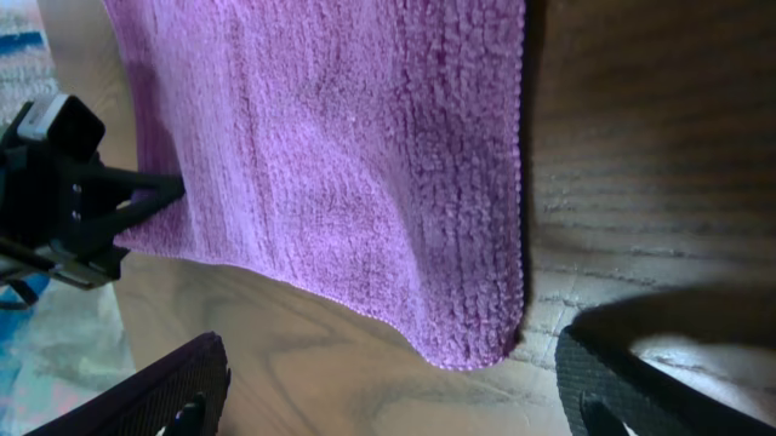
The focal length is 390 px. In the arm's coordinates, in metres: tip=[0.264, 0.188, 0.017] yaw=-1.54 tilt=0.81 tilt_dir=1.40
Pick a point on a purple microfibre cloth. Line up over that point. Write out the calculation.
Purple microfibre cloth: pixel (327, 108)
Where the gripper would land: (450, 320)
Offset right in the picture ≈ -0.054 m
Offset up in the picture ≈ 0.058 m
Picture right, in the arm's axes = (cos(yaw), sin(yaw)) = (cos(-1.54), sin(-1.54)) = (0.031, -1.000)
Picture up, in the arm's axes = (-sin(yaw), cos(yaw)) = (1.000, 0.031)
Move = offset right × picture right + offset up × picture up = -0.054 × (0.031, -1.000) + 0.058 × (1.000, 0.031) = (0.056, 0.056) m
Target = tip + move = (0.264, 0.188) + (0.056, 0.056) = (0.320, 0.244) m
Length of the move = √(0.056² + 0.056²) = 0.079 m
Lined up before the move (within 0.02 m)? 0.079 ≥ 0.02, so no
